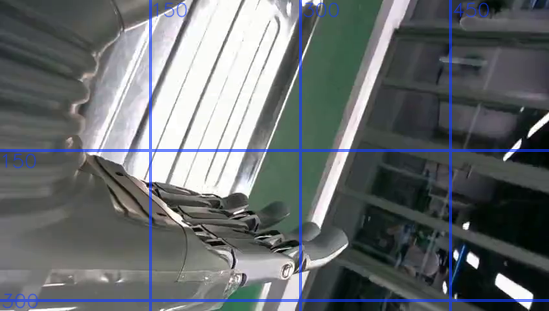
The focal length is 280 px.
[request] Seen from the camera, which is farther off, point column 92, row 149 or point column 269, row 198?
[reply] point column 269, row 198
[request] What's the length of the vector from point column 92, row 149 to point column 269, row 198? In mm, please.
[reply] 397 millimeters
